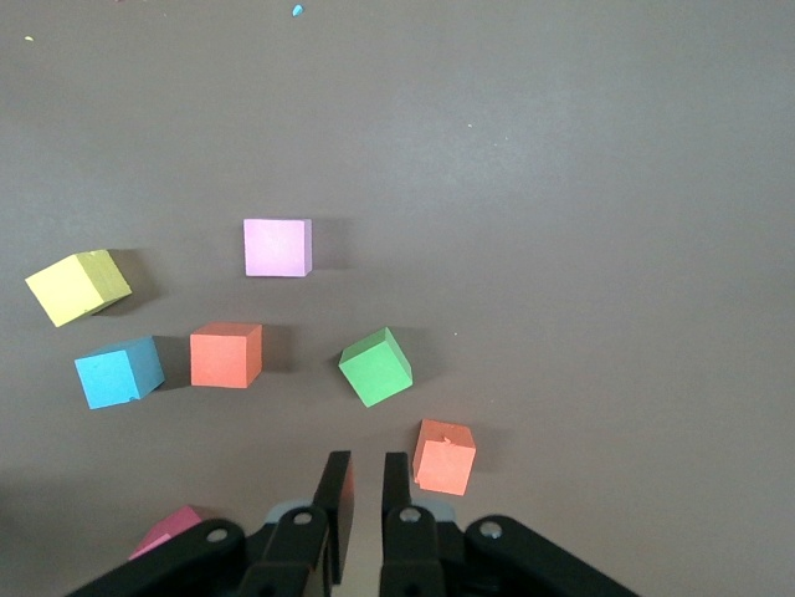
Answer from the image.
How far does the hand need to go straight ahead to be even with the green cube at pixel (374, 363)? Report lengths in meters. -> 0.361 meters
How far would the fingers have to move in a straight line to touch the orange block at pixel (445, 444)? Report lengths in meters. -> 0.404 meters
